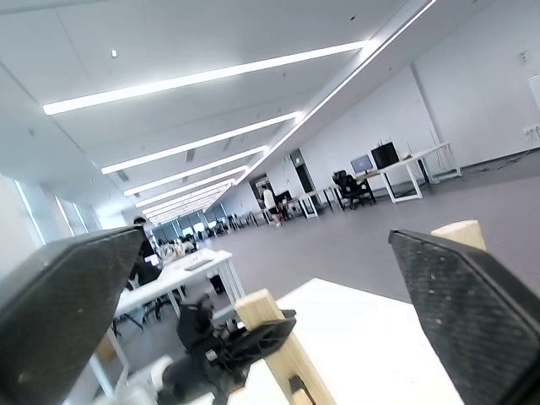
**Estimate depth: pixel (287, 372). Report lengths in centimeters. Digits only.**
26.1

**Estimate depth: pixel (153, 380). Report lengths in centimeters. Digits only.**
25.8

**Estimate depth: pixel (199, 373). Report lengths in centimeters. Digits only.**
24.8

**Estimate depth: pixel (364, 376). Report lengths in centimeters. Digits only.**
41.5

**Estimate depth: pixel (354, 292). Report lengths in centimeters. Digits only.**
70.1

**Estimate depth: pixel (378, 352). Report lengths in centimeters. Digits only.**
45.5

